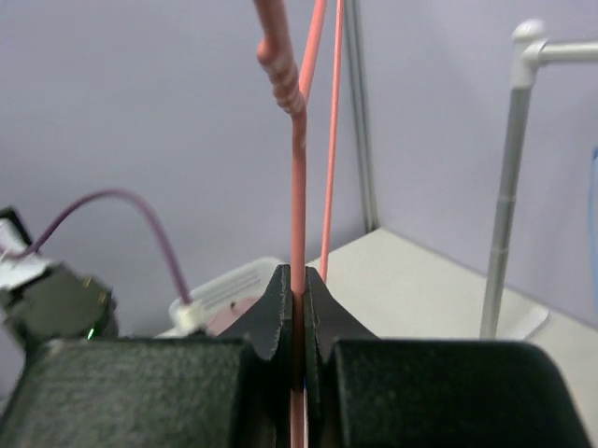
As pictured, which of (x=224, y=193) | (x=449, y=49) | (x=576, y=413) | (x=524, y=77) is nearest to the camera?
(x=576, y=413)

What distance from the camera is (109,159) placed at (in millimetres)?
721

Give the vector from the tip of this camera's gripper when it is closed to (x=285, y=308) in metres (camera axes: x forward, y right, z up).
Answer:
(-0.050, -0.003, -0.002)

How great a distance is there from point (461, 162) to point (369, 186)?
326 millimetres

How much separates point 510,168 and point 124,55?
2.212 ft

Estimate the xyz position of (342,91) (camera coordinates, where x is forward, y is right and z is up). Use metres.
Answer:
(0.940, 0.102, 0.353)

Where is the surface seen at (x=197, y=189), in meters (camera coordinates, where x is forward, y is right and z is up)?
(0.835, -0.240, 0.089)

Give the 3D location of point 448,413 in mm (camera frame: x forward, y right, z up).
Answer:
(29, 12, -15)

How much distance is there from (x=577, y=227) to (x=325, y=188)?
0.582 metres

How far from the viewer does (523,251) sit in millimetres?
734

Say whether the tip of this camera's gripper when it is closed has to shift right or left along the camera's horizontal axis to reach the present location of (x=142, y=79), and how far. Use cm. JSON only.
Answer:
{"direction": "left", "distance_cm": 30.8}

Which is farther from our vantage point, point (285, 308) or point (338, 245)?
point (338, 245)

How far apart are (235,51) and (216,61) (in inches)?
1.90

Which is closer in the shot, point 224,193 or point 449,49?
point 449,49

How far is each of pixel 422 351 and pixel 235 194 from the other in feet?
2.878

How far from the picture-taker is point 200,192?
841 millimetres

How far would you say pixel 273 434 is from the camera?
0.061 meters

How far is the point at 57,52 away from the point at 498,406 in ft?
2.615

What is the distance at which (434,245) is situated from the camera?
0.953 meters

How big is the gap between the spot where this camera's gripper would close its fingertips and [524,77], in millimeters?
389

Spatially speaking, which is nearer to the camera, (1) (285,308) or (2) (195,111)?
(1) (285,308)

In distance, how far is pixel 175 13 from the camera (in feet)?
2.265

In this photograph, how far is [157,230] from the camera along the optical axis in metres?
0.807

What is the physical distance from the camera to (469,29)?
2.145 ft

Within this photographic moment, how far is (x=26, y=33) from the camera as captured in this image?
590 mm

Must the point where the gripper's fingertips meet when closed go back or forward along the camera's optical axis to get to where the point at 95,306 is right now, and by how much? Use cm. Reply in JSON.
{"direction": "forward", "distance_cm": 13.1}

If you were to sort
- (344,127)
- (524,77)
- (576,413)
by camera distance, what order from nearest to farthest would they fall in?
(576,413), (524,77), (344,127)
